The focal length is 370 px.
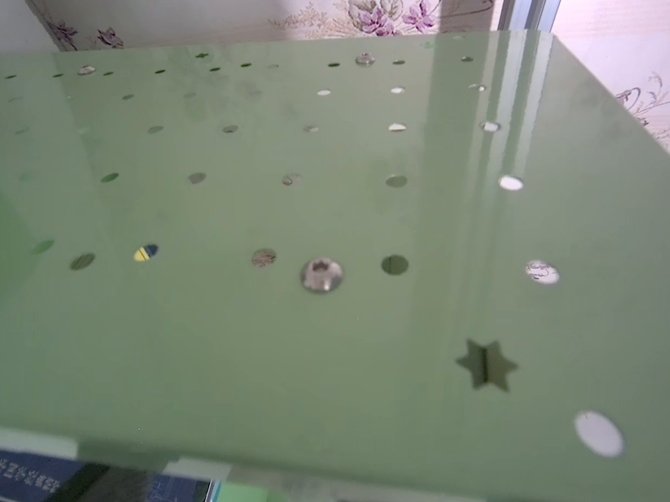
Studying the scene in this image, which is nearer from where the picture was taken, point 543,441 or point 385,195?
point 543,441

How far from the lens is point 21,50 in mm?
275

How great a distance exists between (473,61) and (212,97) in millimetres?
111

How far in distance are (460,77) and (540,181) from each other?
0.068 meters

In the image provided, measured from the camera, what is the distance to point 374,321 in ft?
0.228

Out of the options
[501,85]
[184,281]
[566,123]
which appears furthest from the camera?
[501,85]

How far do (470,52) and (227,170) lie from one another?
0.123m

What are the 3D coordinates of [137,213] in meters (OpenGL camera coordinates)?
(-0.053, 0.010, -0.097)

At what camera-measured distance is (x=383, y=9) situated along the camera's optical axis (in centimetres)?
32.3

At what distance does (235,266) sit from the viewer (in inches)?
3.22

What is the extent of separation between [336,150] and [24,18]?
325 mm

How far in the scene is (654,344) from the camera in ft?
0.208

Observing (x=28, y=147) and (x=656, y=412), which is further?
(x=28, y=147)

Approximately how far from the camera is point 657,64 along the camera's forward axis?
13.35 inches

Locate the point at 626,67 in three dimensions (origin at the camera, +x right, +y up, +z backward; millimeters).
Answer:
(275, 162, -344)

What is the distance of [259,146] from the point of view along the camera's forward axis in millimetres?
117

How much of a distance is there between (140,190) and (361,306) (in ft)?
0.242

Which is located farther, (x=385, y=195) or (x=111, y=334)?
(x=385, y=195)

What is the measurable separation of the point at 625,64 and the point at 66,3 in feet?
1.672

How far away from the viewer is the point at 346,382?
0.062 meters

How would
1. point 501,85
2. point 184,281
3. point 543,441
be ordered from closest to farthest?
point 543,441 < point 184,281 < point 501,85

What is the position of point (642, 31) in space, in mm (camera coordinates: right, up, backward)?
(270, 181, -319)

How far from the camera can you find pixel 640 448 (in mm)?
53
